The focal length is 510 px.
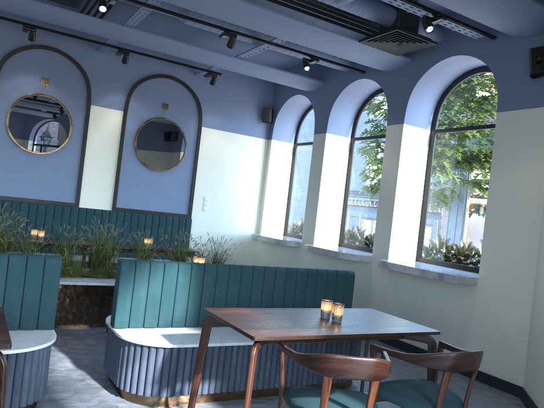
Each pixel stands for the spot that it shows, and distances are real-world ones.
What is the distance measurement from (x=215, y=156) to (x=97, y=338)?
14.2 ft

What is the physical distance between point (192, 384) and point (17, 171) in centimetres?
516

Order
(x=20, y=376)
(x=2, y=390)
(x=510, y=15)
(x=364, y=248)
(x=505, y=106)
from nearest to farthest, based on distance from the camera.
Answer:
(x=2, y=390) → (x=20, y=376) → (x=510, y=15) → (x=505, y=106) → (x=364, y=248)

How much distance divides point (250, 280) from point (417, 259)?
3050 millimetres

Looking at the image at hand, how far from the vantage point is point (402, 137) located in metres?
6.33

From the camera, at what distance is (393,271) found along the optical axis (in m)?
6.20

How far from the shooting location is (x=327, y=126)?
7685mm

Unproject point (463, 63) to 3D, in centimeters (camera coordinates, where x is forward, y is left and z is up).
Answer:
(597, -222, 163)

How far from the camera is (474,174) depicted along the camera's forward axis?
595 cm

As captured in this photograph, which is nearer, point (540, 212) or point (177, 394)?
point (177, 394)

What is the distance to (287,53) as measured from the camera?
6853 millimetres

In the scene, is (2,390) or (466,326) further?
(466,326)

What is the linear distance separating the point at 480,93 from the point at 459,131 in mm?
487

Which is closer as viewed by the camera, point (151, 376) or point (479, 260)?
point (151, 376)

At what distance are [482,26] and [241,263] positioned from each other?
537 centimetres

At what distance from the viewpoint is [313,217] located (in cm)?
775

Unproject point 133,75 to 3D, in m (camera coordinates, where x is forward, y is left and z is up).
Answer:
(7.90, 2.14, 1.98)

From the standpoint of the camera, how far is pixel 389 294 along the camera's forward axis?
6219 mm

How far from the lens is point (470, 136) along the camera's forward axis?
6.05m

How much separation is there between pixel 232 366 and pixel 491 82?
14.3ft

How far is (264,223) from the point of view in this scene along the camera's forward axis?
9.09 metres

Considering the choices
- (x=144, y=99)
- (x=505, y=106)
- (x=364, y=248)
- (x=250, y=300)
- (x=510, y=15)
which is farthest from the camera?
(x=144, y=99)

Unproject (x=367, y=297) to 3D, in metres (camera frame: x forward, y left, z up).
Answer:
(6.54, -1.22, -1.20)
